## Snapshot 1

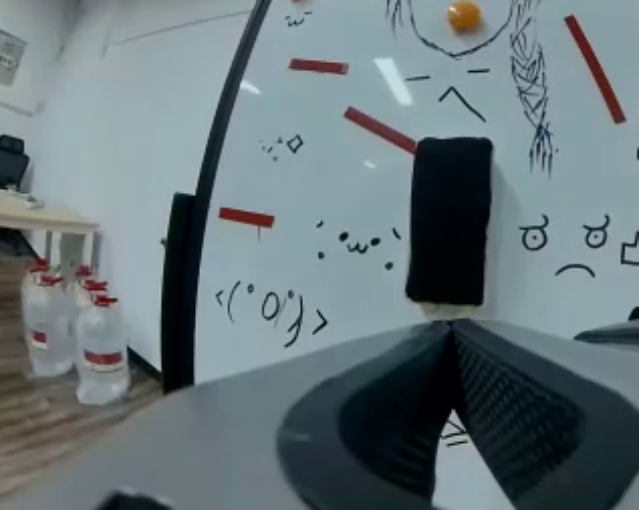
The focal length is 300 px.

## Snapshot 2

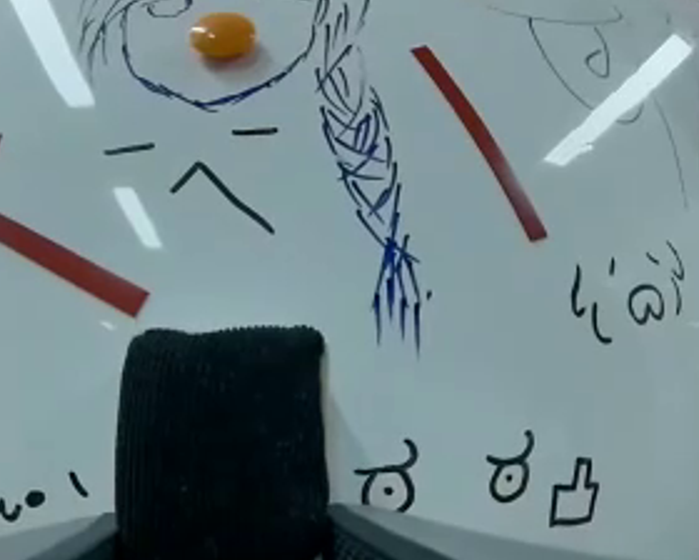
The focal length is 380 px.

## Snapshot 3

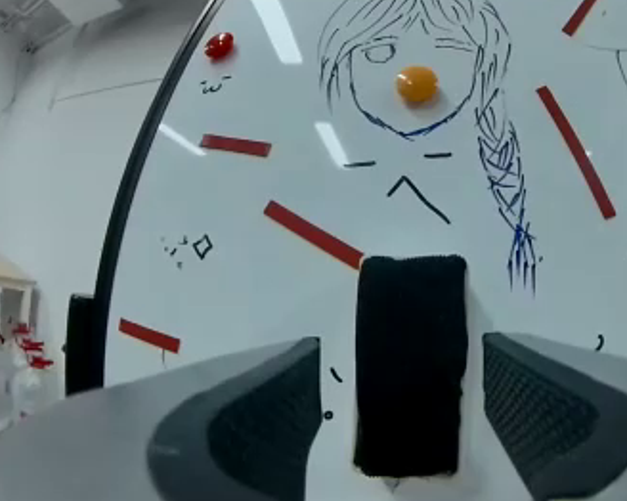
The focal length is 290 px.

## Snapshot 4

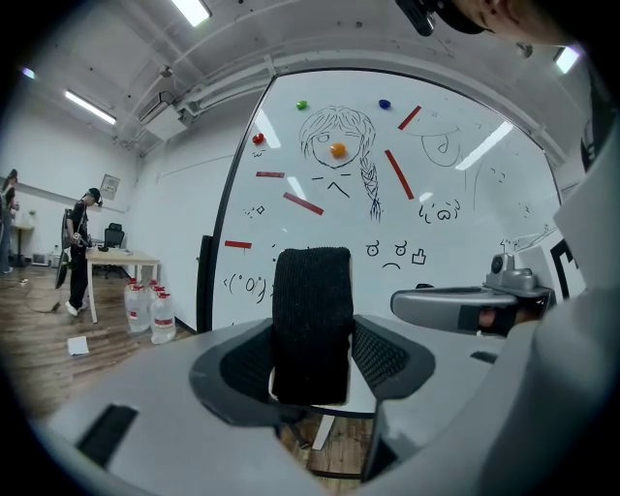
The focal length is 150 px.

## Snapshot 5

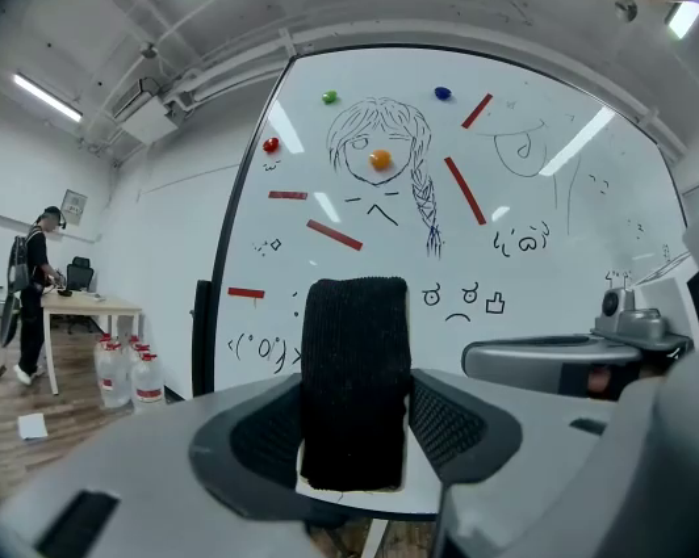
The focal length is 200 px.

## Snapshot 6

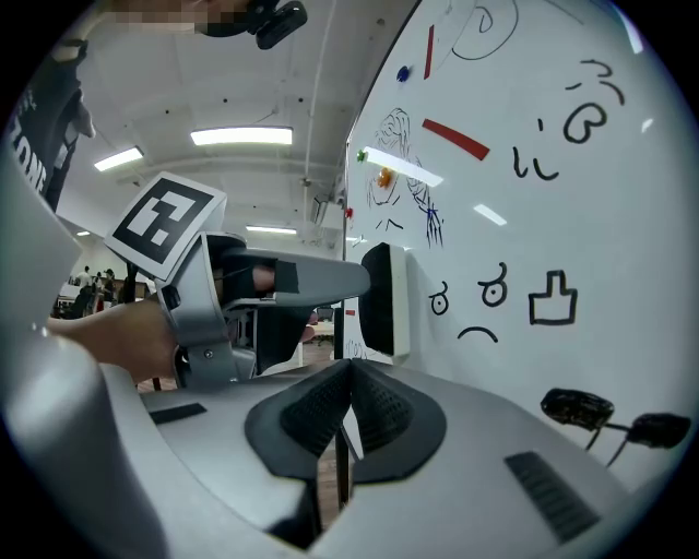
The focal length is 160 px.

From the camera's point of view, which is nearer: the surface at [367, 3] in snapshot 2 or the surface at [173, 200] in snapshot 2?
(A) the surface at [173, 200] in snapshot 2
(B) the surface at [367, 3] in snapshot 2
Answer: A
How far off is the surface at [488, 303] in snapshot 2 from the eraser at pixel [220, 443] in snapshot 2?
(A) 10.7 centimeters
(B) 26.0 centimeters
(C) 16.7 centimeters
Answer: A
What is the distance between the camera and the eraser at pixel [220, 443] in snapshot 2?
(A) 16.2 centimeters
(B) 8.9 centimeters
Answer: B
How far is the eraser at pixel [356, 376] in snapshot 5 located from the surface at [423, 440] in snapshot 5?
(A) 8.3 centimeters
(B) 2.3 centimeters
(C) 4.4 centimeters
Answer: C
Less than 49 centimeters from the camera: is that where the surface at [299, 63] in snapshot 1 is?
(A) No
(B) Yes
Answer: B
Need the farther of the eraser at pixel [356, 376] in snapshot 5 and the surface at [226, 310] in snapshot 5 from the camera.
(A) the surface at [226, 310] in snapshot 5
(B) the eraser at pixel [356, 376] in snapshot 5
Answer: A
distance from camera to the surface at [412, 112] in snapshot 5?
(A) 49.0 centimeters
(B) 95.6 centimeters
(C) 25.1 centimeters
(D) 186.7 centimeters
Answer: C
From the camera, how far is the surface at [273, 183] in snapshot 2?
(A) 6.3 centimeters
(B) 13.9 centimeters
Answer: B
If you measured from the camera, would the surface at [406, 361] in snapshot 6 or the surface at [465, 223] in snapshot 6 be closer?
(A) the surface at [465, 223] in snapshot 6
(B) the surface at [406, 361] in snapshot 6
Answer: A
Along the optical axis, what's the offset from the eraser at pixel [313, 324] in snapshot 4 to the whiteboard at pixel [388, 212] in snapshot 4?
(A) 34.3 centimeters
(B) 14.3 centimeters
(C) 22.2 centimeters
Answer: B
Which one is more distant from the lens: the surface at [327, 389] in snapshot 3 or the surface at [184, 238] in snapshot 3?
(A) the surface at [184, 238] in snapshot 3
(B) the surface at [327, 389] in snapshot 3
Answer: A
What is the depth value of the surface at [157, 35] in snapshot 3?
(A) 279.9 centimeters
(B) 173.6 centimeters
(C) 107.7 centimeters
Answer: B
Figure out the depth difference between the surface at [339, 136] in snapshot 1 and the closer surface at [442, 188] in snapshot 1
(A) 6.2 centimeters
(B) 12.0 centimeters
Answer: A
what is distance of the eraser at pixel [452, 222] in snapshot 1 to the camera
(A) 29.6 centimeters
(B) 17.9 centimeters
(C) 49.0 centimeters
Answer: B
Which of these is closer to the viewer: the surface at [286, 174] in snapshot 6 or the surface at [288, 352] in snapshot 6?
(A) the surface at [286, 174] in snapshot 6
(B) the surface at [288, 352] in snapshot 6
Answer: B
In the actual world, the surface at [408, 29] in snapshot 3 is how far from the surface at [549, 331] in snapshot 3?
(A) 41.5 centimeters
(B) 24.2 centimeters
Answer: B
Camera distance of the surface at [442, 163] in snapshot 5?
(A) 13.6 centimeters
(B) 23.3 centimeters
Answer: B
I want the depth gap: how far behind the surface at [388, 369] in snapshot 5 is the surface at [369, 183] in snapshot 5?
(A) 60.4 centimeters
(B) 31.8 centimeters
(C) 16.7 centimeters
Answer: C
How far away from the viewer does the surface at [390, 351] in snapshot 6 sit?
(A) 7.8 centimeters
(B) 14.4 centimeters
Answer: B
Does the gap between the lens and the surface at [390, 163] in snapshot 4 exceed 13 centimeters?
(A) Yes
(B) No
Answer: A
